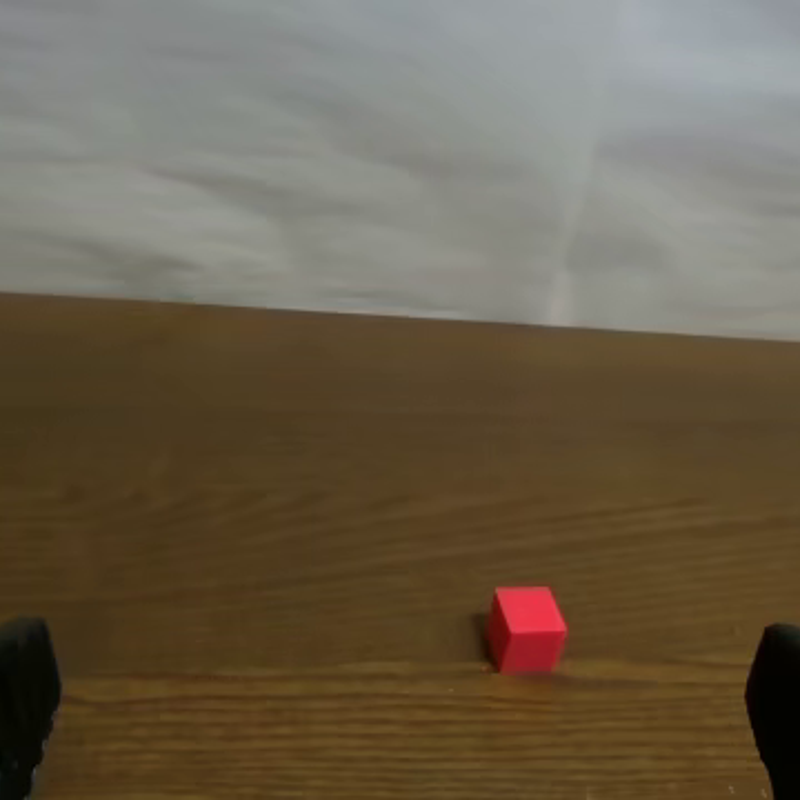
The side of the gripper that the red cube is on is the right.
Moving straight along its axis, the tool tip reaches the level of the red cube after 16.9 cm.
